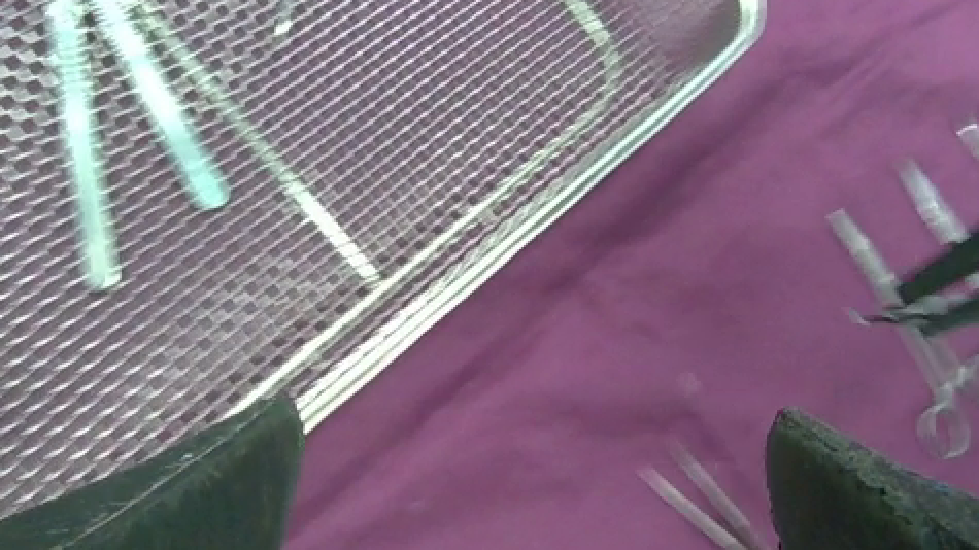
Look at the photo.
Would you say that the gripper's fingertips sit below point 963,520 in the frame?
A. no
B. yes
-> A
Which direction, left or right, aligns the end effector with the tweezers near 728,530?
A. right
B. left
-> A
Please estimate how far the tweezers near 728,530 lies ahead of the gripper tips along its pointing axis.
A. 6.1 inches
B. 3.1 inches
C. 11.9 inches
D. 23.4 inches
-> B
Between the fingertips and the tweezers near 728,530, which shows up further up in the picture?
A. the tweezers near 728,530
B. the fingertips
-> B
